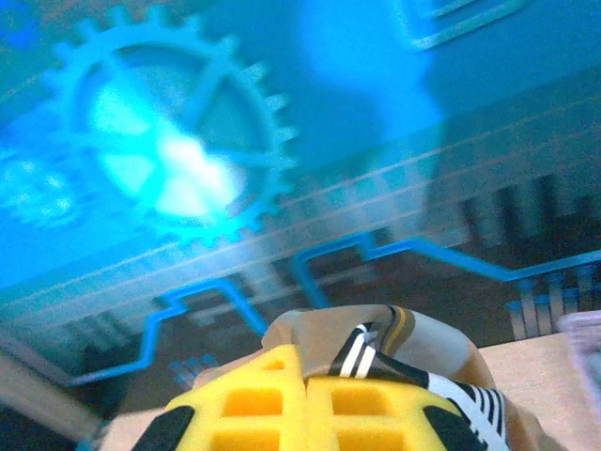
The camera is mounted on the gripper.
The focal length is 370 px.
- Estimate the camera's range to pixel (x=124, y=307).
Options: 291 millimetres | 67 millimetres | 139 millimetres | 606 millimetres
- 606 millimetres
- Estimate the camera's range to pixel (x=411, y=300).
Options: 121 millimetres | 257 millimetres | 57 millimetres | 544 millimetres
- 544 millimetres
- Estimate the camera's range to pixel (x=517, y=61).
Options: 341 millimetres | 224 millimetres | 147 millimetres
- 341 millimetres
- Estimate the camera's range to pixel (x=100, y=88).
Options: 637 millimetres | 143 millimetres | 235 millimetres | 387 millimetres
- 387 millimetres
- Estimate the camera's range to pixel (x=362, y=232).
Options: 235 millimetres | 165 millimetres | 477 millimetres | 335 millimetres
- 477 millimetres
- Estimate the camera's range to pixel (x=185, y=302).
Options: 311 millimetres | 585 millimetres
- 585 millimetres
